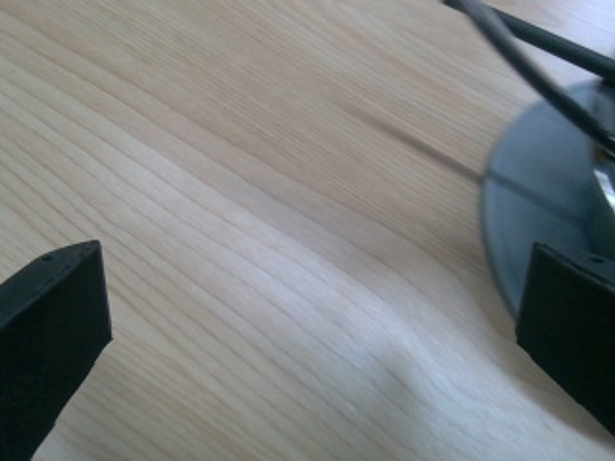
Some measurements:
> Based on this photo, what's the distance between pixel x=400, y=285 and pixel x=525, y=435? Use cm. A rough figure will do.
6
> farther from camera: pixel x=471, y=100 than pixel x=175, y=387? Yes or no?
yes
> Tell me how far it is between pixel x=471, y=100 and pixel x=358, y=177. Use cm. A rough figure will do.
7
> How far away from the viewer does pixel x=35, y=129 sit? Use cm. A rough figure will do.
17
